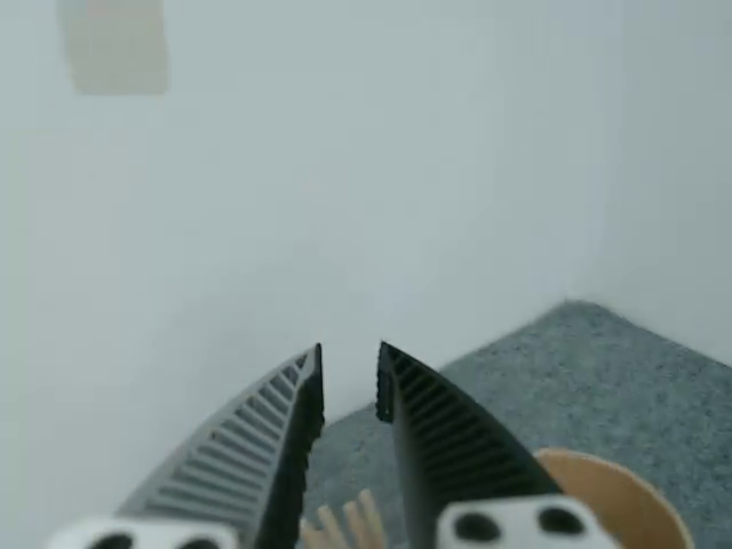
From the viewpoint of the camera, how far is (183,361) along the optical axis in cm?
40.9

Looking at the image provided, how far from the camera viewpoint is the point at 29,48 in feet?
0.923

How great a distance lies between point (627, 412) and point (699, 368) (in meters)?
0.131

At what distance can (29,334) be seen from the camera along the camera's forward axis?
336mm

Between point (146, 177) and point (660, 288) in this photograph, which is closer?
point (146, 177)

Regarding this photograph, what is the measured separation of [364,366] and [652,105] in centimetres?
43.4

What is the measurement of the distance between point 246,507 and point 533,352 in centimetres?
59.9

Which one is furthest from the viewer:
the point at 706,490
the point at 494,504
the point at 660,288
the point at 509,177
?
the point at 660,288

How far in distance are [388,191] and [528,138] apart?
194mm

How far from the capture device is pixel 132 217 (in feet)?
1.140

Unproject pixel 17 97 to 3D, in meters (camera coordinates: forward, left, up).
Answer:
(0.287, 0.192, 0.098)

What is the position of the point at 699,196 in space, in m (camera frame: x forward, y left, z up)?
(0.575, -0.373, 0.087)

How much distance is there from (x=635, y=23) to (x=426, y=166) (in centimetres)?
30.6

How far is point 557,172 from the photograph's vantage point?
0.613 metres

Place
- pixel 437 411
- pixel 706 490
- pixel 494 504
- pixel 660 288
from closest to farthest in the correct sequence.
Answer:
pixel 494 504, pixel 437 411, pixel 706 490, pixel 660 288

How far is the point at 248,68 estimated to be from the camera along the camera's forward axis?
357 millimetres

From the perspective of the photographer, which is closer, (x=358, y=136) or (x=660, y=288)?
(x=358, y=136)

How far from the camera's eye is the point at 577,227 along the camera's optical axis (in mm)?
681

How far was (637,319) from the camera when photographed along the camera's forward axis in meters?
0.682

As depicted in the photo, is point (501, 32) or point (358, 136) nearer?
point (358, 136)

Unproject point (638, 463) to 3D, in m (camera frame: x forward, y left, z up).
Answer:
(0.476, -0.253, -0.173)

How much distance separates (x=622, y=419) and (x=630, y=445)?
3.6cm

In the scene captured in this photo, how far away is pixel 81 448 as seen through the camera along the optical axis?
1.262ft
